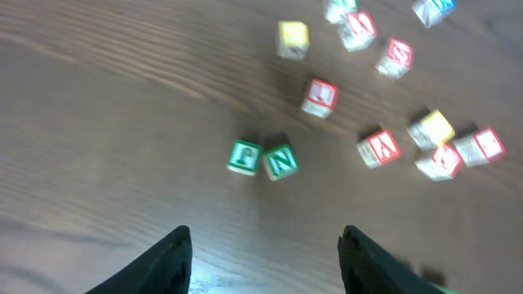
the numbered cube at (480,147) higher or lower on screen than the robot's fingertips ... Higher.
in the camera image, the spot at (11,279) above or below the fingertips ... Below.
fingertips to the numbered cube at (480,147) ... 34 cm.
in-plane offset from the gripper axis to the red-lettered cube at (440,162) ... Right by 20 cm, down by 8 cm.
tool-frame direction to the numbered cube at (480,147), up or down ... Down.
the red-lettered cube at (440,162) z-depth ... 30 cm.
